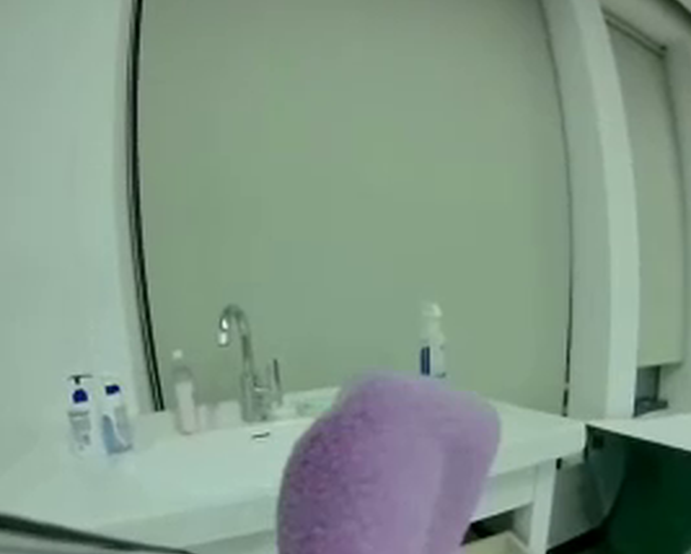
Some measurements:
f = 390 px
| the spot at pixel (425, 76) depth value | 52.7 in. |
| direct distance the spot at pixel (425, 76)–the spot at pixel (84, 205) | 43.2 in. |
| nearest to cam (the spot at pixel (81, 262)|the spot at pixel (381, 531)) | The spot at pixel (381, 531). |
